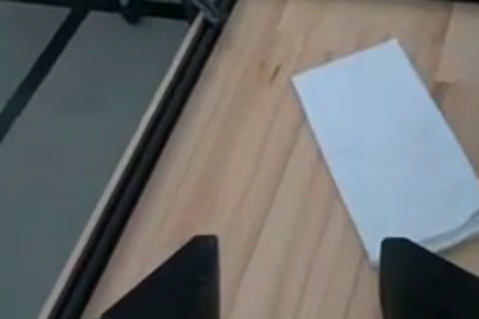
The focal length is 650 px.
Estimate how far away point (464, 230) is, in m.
0.54
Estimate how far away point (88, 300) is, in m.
0.58
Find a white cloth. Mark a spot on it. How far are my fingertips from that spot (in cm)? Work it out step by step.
Where the fingertips would meet: at (302, 272), depth ≈ 11.0 cm
White cloth: at (412, 192), depth ≈ 56.8 cm
Ahead = object depth - fingertip depth = 56.8 - 11.0 = 45.8 cm
Right of the fingertips ≈ 13.9 cm
Down from the fingertips ≈ 1.0 cm
Straight-line distance = sqrt(ahead^2 + right^2 + down^2) = sqrt(45.8^2 + 13.9^2 + 1.0^2) = 47.9 cm
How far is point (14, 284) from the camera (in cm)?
162.6
